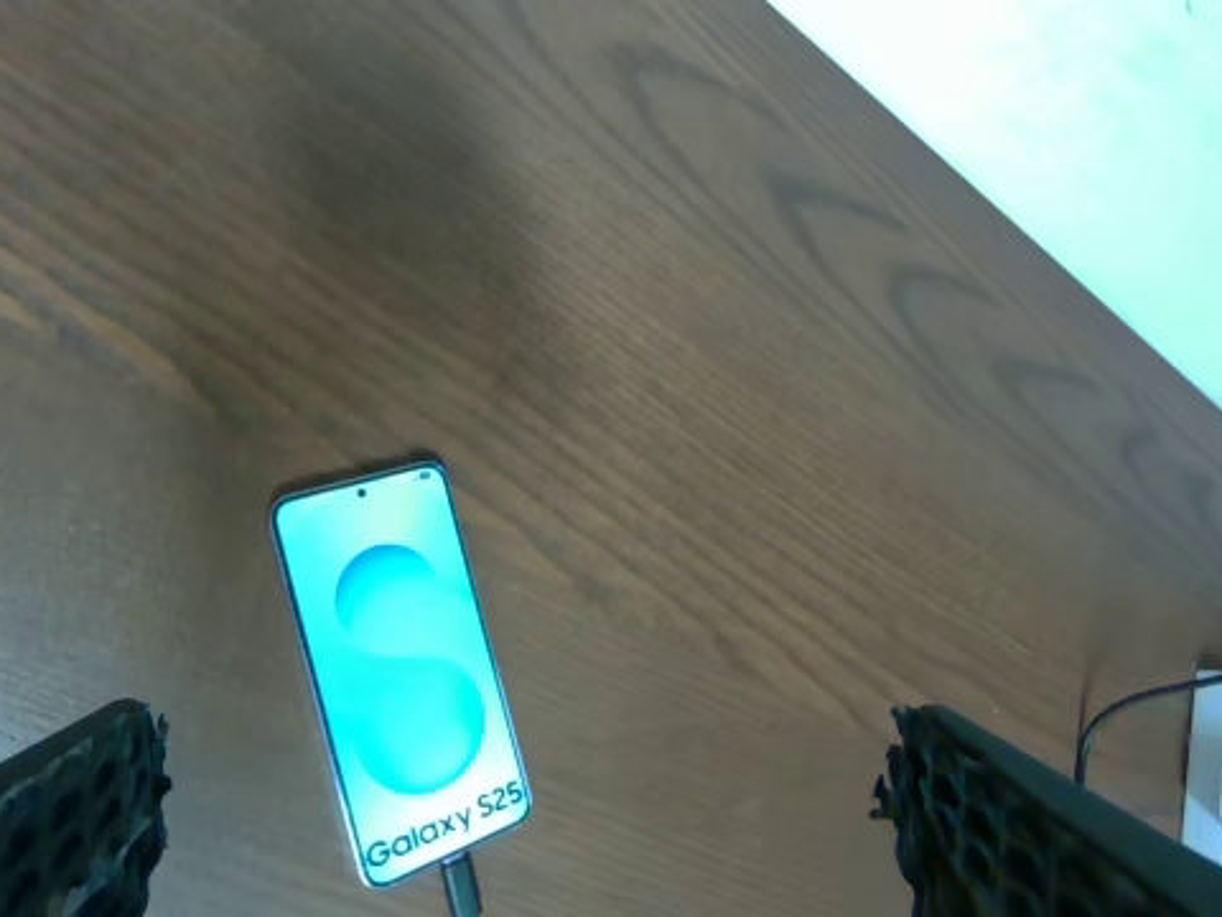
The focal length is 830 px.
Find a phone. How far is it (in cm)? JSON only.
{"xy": [434, 793], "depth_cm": 30.9}
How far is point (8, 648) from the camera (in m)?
0.260
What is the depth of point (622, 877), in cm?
34.8
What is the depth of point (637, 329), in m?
0.391
